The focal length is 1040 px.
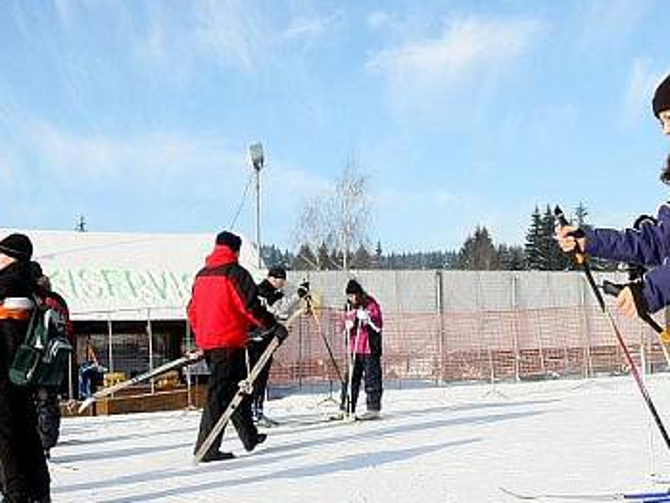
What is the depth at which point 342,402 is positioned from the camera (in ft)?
48.2

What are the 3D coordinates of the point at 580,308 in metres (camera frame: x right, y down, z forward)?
(6.58, 1.50, 27.79)

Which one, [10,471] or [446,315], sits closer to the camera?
[10,471]

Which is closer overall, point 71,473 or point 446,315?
point 71,473

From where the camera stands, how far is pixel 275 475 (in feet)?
26.8

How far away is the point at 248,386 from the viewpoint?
30.2 ft

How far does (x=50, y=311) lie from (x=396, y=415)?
25.0 ft

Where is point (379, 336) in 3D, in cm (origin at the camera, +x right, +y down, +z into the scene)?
(59, 113, 1389)

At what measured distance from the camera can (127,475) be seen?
8717mm

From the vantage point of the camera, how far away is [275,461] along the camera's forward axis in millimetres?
9097

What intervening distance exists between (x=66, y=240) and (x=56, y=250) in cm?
54

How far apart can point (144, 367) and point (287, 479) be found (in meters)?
17.2

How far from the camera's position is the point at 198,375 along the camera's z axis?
21218 millimetres

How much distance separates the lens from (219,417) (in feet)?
29.8

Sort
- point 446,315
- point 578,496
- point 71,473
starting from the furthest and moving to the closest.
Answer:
point 446,315 > point 71,473 > point 578,496

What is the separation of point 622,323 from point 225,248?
2042 centimetres

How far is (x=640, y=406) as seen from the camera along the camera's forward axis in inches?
516

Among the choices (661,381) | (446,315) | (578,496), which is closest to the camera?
(578,496)

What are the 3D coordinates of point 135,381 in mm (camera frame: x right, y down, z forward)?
(-2265, 1462, 11911)

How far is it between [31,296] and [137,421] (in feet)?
30.2

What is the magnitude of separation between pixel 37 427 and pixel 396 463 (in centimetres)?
301

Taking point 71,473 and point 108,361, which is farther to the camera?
point 108,361

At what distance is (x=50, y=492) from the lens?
7.48m
